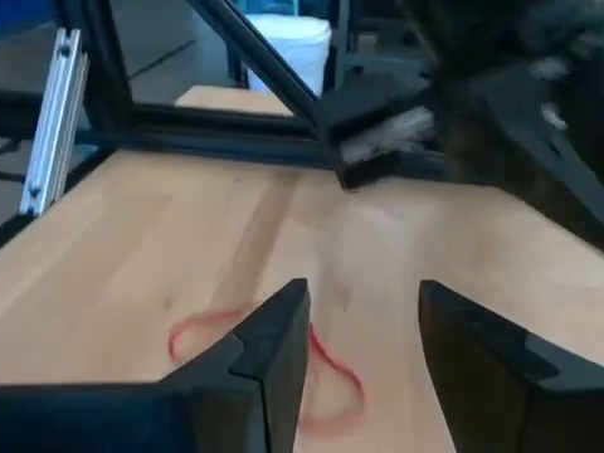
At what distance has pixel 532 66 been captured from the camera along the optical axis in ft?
0.49

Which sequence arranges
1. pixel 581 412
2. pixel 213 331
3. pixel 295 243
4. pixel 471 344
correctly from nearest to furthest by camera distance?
1. pixel 581 412
2. pixel 471 344
3. pixel 213 331
4. pixel 295 243

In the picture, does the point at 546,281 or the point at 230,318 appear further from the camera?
the point at 546,281

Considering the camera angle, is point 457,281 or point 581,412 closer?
point 581,412

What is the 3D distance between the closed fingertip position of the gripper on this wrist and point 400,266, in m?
0.18

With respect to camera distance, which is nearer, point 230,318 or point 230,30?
point 230,318

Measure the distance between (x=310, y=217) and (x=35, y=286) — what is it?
0.19m

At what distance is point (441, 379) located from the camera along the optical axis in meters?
0.09

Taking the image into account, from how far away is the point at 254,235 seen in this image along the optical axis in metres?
0.31

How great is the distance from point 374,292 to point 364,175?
9.4 cm

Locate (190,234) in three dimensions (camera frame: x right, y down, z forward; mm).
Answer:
(-82, 6, 309)

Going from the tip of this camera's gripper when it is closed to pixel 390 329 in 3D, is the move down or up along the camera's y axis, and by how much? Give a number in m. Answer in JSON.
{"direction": "down", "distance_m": 0.041}

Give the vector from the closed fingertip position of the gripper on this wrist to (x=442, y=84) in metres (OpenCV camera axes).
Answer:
(0.039, -0.076, 0.051)

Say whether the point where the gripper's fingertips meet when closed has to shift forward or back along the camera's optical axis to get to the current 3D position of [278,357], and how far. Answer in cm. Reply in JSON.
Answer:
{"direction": "back", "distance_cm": 3.6}

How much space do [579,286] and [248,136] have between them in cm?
31.0

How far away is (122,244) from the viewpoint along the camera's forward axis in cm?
29.9

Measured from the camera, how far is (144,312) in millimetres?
247

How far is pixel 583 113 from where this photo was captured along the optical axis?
0.510 feet

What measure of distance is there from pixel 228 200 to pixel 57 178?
138mm

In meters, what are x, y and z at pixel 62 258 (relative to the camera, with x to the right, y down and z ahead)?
(-0.162, 0.022, 0.286)

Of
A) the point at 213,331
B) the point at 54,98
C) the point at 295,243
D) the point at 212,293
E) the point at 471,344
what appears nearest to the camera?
the point at 471,344

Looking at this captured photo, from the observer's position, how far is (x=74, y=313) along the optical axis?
0.25m

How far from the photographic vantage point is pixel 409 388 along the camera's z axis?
8.15 inches

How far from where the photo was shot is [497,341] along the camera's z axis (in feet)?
0.23

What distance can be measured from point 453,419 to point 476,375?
0.02 m

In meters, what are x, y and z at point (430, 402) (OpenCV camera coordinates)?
(0.065, 0.088, 0.200)
